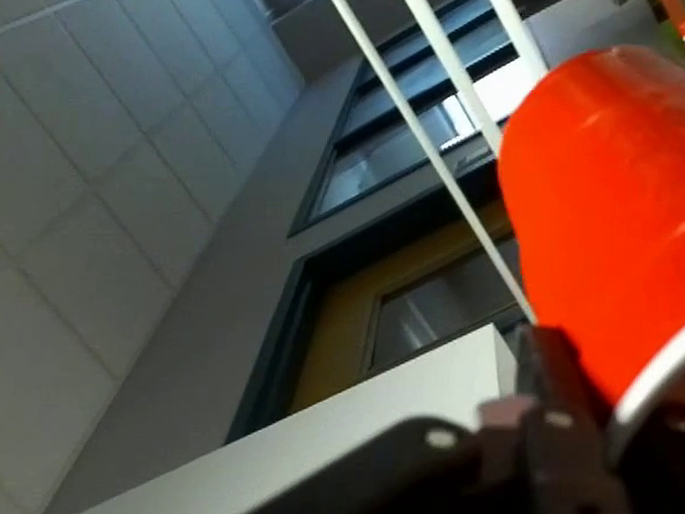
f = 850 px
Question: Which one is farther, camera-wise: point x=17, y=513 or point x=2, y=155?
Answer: Point x=2, y=155

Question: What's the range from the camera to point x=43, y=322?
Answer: 9ft

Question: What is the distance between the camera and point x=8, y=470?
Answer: 8ft

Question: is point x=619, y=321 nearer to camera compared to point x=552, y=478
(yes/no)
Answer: No

